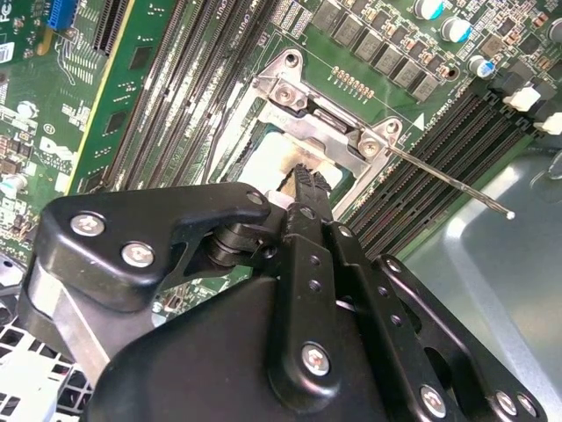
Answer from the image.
Distance from camera: which is greater, pixel (199, 131) or pixel (399, 218)?
pixel (399, 218)
Pixel (17, 246) and the thin locking lever at (448, 179): which one is nearer to the camera?
thin locking lever at (448, 179)
Give me the depth of pixel (431, 160). I need it in millimeters.
170
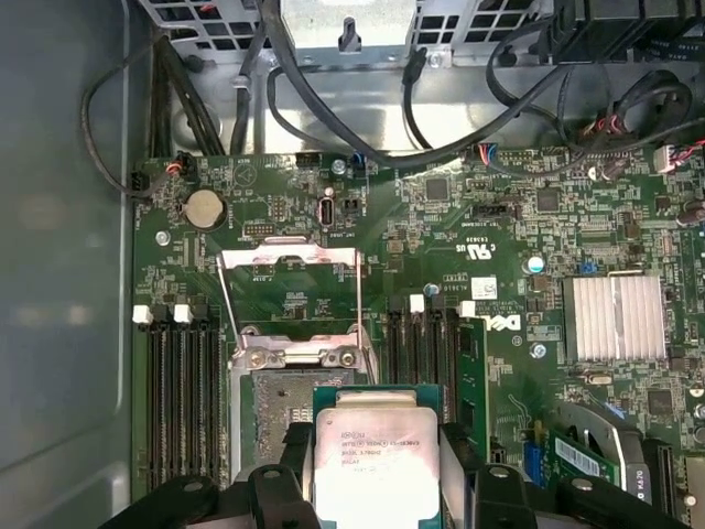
Give me the depth of the cpu cover at (314, 255). I need it in millimeters.
222
